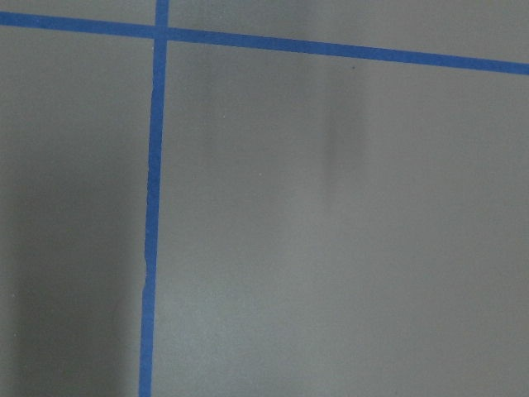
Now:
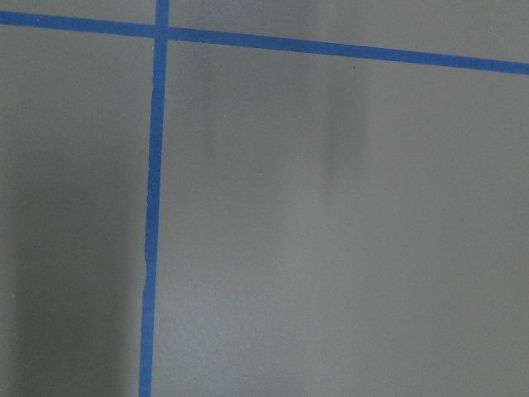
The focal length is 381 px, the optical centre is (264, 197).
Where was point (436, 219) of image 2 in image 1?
[430, 200]
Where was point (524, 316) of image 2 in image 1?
[523, 298]
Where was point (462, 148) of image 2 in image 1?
[456, 125]
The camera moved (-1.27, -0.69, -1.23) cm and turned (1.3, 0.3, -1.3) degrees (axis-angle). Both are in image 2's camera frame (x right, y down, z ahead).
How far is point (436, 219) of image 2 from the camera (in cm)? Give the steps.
Same point in image 1: (430, 200)
Lens distortion: small
Corrected for the turn = (430, 200) rotated by (-1.3, -0.3, 1.3) degrees = (428, 212)
Disparity in x = 428 − 436 = -8 px, too small to triangulate
Estimated depth ≈ 35.9 cm
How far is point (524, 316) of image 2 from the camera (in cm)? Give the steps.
Same point in image 1: (523, 298)
Lens distortion: small
Corrected for the turn = (523, 298) rotated by (-1.3, -0.3, 1.3) degrees = (519, 313)
Disparity in x = 519 − 524 = -5 px, too small to triangulate
Estimated depth ≈ 37.4 cm
